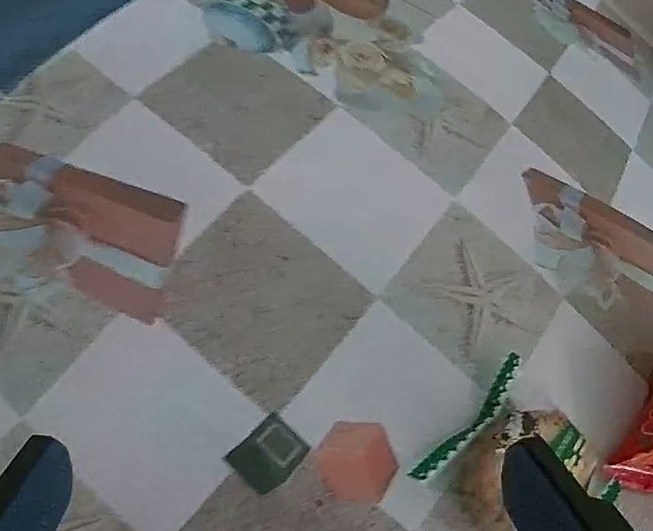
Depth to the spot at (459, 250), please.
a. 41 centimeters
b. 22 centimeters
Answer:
b. 22 centimeters
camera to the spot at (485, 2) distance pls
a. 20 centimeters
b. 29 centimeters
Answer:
b. 29 centimeters
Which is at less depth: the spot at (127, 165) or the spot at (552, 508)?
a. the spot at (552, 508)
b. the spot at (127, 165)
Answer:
a. the spot at (552, 508)
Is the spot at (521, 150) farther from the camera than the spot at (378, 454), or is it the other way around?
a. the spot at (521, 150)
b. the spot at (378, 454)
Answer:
a. the spot at (521, 150)
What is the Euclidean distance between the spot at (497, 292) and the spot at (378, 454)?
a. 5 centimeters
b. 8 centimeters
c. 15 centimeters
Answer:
b. 8 centimeters
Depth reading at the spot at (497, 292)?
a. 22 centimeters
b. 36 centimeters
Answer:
a. 22 centimeters
